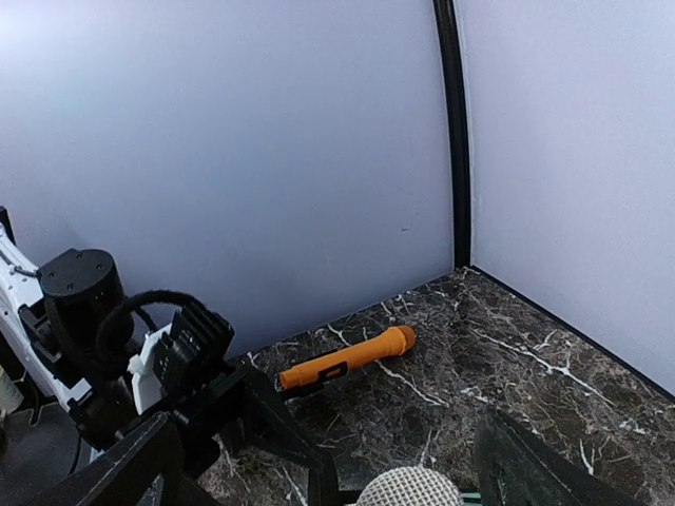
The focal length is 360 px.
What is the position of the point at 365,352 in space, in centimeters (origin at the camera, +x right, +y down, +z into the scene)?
(5.8, 15.1, 53.7)

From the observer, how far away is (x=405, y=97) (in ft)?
2.11

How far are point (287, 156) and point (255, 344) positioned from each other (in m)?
0.38

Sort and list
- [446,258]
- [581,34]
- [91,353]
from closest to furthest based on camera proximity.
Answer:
[91,353] < [581,34] < [446,258]

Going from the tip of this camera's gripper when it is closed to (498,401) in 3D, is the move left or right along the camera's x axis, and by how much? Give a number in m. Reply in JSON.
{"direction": "right", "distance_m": 0.246}

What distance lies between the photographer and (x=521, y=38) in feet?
1.54

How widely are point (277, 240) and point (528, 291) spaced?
51.2cm

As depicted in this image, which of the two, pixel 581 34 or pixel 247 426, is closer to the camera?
pixel 247 426

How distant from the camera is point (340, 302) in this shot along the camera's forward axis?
75.6 centimetres

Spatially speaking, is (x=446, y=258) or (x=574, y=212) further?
(x=446, y=258)

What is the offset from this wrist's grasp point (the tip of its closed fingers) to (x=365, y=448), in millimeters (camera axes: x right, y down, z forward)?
(50, 208, 339)

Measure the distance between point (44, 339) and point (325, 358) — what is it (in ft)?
1.22

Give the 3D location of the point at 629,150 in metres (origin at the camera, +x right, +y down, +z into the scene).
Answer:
(0.426, -0.146, 0.372)

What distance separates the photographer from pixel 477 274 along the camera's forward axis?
2.451ft

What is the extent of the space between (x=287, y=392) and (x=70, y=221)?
0.45m

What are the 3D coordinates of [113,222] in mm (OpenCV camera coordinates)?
(-354, -51, 524)

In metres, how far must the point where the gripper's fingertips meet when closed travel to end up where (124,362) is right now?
0.19

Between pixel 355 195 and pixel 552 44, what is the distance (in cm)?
44.9

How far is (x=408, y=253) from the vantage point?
0.78 metres

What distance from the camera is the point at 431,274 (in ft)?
2.73

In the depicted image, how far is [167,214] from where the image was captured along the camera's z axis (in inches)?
21.93

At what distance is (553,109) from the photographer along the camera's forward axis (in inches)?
18.72

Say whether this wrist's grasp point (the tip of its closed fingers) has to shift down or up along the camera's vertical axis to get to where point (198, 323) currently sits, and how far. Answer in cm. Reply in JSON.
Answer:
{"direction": "up", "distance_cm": 1.8}

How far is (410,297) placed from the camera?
720mm

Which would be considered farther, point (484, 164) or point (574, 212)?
point (484, 164)

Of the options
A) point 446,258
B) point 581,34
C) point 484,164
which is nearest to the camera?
point 581,34

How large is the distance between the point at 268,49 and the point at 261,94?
0.258ft
